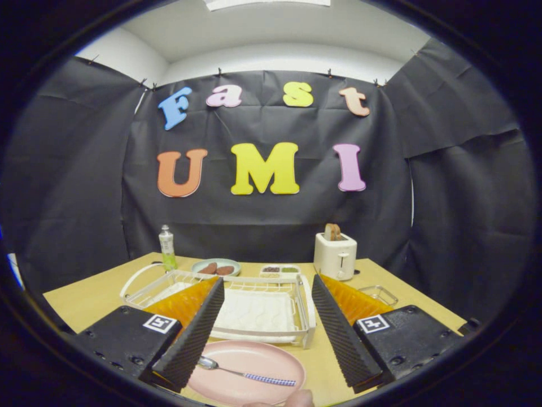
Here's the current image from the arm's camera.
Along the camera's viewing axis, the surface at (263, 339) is 25.0 cm out.
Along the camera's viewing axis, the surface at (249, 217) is 88.4 cm out.
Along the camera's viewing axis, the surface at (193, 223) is 87.0 cm out.
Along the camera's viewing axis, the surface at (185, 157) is 88.9 cm out.
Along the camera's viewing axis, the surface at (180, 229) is 86.5 cm out.
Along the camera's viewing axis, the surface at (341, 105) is 92.8 cm out.
